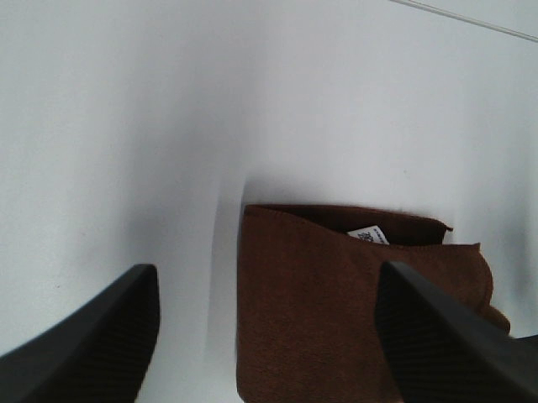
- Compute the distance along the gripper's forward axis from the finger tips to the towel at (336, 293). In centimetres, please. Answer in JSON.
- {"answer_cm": 10.3}
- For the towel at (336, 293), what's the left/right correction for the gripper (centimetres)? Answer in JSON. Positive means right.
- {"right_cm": 4.2}
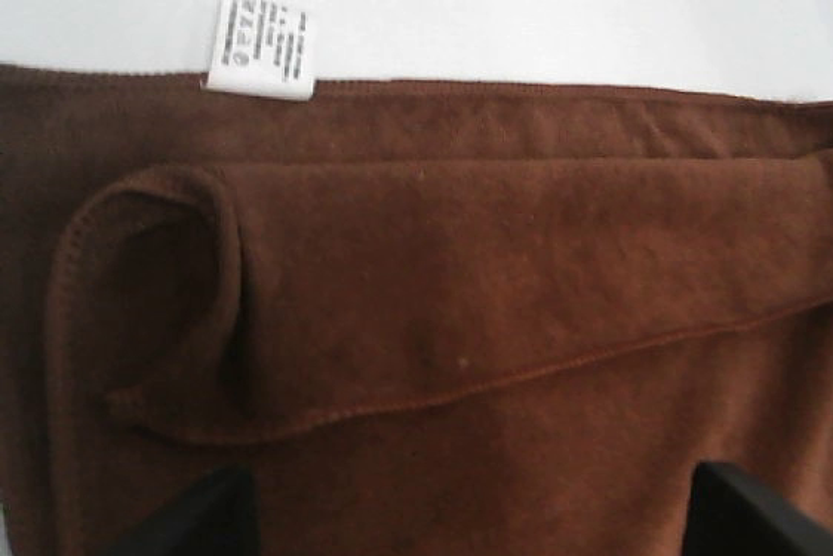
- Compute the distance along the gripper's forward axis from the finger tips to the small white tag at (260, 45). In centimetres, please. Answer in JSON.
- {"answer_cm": 10.2}
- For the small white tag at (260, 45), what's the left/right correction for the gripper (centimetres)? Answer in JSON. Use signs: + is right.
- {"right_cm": -5.3}
